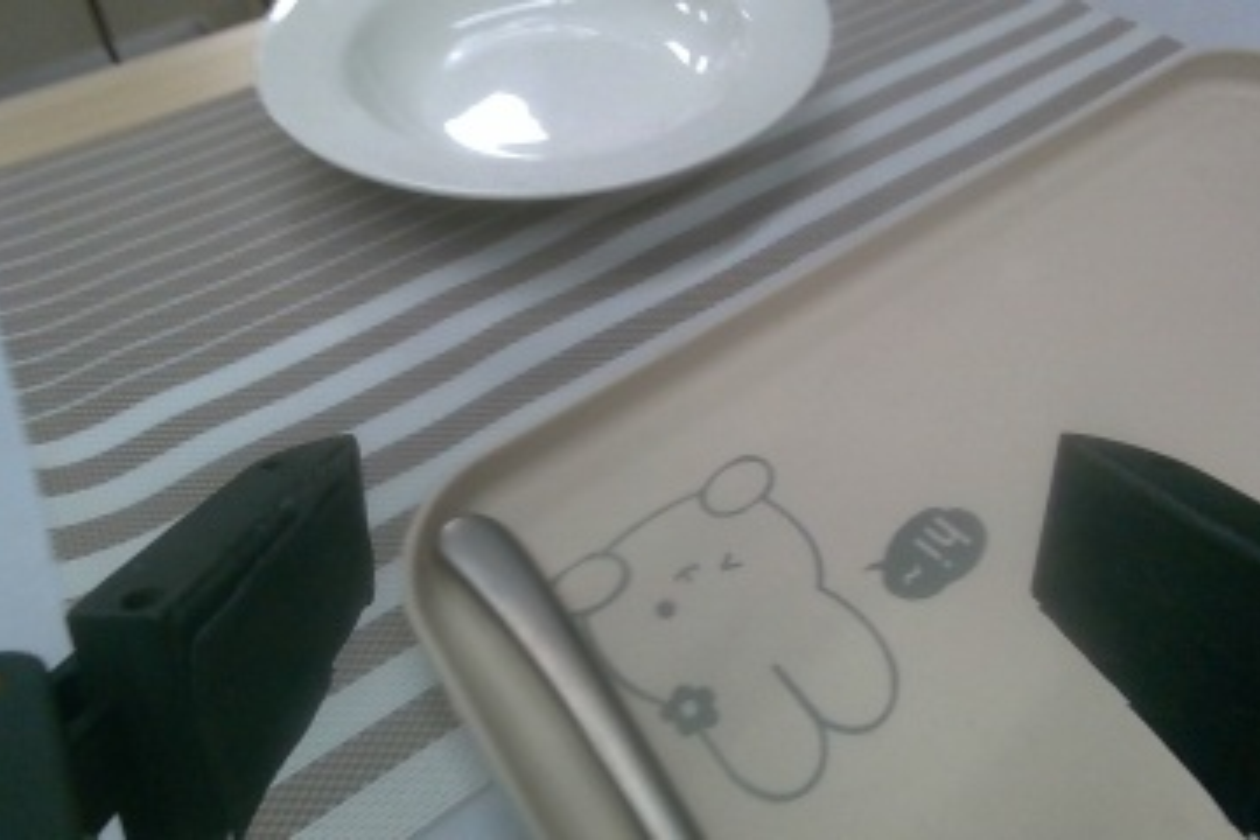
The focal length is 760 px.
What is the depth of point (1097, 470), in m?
0.084
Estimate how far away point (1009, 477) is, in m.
0.202
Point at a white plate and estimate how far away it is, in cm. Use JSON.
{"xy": [463, 96], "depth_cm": 30.0}
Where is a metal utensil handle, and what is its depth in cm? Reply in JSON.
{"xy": [484, 551], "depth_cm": 18.8}
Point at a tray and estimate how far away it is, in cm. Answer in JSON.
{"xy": [1118, 295], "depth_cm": 23.9}
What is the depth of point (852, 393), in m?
0.218
